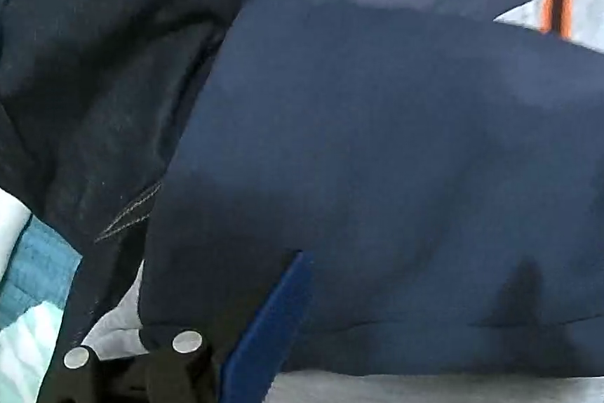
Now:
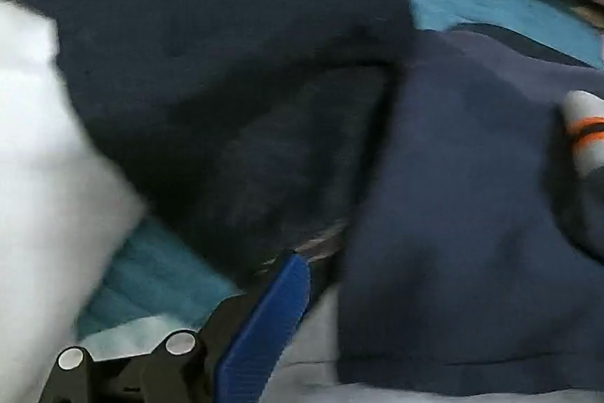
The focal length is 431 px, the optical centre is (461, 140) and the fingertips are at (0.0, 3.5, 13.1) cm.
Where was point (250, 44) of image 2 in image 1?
[51, 30]
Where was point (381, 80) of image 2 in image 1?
[203, 32]
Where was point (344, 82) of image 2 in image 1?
[174, 45]
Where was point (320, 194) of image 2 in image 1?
[145, 159]
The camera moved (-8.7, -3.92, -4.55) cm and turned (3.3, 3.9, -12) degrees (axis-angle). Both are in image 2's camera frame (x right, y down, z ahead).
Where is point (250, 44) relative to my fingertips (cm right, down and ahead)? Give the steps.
Match in image 1: (51, 30)
Lens distortion: too large to triangulate
Depth by eye ≈ 16.0 cm
Right of the camera ≈ -8.7 cm
Down from the camera ≈ -4.0 cm
Offset = (right, down, depth) − fingertips = (-8.7, -4.0, 16.0) − (0.0, 3.5, 13.1) = (-8.7, -7.5, 2.9) cm
Between the fingers? no
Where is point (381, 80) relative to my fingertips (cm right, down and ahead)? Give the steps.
Match in image 1: (203, 32)
Lens distortion: too large to triangulate
Depth by eye ≈ 22.3 cm
Right of the camera = (x − centre x) × depth / focal length = (381 − 461) × 22.3 / 431 = -4.1 cm
Down from the camera = (y − centre y) × depth / focal length = (80 − 140) × 22.3 / 431 = -3.1 cm
Offset = (right, down, depth) − fingertips = (-4.1, -3.1, 22.3) − (0.0, 3.5, 13.1) = (-4.1, -6.6, 9.2) cm
Between the fingers? no
